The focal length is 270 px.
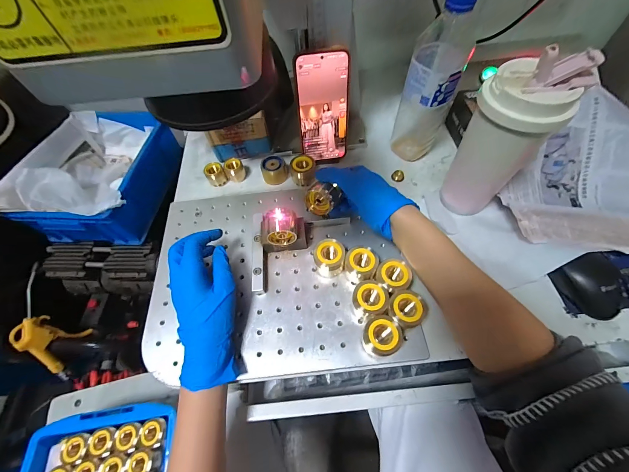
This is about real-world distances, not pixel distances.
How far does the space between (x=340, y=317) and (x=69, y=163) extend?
0.824 m

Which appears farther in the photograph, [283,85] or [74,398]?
[74,398]

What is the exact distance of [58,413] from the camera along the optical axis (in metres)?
0.571

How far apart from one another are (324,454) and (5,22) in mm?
1081

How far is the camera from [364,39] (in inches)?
27.54

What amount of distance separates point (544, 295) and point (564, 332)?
4.5cm

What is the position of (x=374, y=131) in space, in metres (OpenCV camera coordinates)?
(0.112, -0.196, 0.510)

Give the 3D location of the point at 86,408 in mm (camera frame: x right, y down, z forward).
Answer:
(-481, 363, 574)

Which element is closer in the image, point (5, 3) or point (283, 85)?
point (5, 3)

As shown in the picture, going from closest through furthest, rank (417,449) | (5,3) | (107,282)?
(5,3)
(417,449)
(107,282)

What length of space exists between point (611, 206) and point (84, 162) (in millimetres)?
1120

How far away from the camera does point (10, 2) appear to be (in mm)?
87

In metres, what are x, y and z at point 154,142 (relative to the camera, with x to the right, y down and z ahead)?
(-0.399, -0.233, 0.678)

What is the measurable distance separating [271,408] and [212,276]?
0.592 ft

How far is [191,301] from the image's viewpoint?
298mm

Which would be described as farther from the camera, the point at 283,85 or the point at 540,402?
the point at 283,85

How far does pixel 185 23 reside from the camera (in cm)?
9.5

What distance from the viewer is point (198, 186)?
1.550 ft

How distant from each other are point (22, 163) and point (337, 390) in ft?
2.725

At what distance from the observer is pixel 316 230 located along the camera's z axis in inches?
15.78

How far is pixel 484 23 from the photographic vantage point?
2.099 ft

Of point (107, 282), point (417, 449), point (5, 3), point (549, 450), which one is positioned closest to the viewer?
point (5, 3)

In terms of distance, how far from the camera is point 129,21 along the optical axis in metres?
0.093
